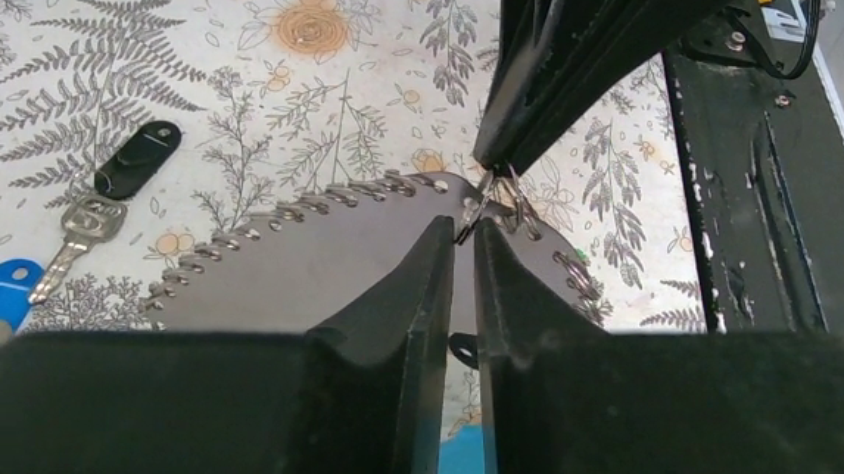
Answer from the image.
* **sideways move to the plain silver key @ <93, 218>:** Left by 0.171 metres
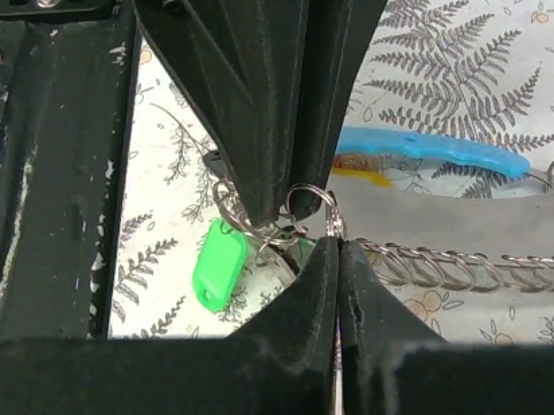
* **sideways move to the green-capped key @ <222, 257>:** Left by 0.050 metres
